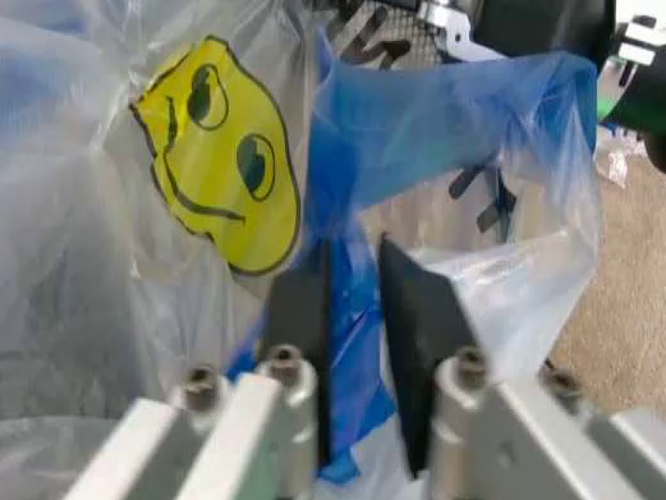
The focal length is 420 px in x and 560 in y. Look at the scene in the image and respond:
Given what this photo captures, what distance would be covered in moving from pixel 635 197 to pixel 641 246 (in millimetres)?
87

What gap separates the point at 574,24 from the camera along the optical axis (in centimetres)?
19.6

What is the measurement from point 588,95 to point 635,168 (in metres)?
0.825

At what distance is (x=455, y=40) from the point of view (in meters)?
0.226

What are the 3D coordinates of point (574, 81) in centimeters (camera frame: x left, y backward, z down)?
(-10.3, -18.1, -5.4)

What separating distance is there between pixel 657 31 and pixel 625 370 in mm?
589

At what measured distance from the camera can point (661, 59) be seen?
0.206 metres

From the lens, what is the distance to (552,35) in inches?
7.66

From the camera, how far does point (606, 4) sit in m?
0.203

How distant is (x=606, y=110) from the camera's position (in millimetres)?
222

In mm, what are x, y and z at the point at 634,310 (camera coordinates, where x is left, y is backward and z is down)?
(-505, -704, 76)

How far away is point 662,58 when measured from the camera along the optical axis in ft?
0.673

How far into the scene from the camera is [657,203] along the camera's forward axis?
817 mm

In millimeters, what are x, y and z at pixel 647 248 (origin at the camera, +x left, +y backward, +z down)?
(-569, -765, -1)

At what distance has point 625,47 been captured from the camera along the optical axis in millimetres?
206
